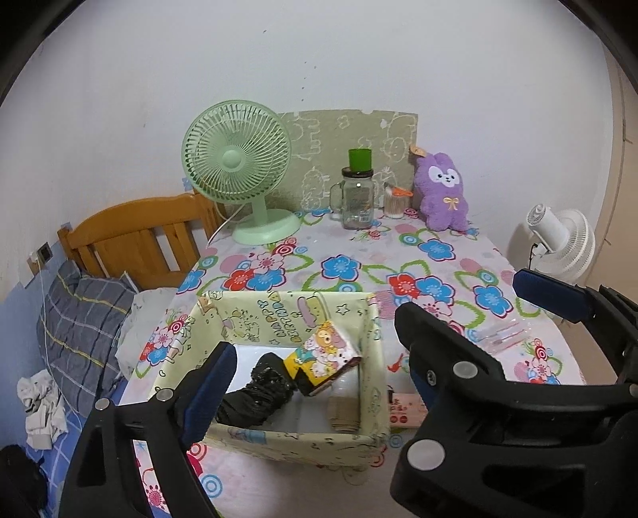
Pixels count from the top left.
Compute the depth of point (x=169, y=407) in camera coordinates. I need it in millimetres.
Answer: Maybe 63 mm.
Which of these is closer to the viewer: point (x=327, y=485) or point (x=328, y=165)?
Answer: It's point (x=327, y=485).
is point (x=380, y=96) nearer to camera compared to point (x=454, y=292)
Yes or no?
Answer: No
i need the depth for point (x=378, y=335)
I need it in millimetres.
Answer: 204 mm or so.
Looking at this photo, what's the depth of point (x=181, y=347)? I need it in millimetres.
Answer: Roughly 209 mm from the viewpoint.
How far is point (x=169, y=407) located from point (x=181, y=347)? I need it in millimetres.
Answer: The distance is about 172 mm.
